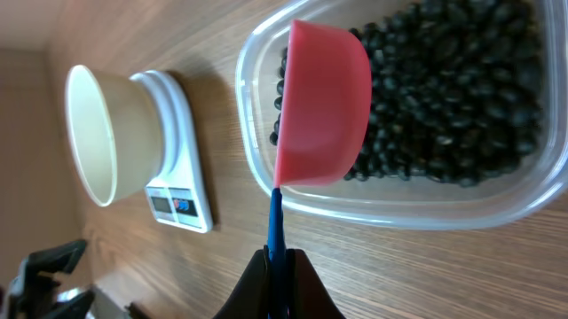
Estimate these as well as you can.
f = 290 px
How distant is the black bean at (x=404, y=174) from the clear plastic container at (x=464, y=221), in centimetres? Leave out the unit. 5.4
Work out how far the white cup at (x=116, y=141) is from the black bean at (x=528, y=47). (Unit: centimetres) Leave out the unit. 31.8
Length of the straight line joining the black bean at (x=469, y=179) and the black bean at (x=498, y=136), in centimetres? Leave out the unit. 2.2
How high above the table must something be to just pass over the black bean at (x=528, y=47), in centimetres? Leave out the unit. 4.3
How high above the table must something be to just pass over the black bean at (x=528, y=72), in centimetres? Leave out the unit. 4.2
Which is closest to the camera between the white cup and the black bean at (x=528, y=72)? black bean
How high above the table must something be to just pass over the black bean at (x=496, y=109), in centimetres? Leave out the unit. 4.0
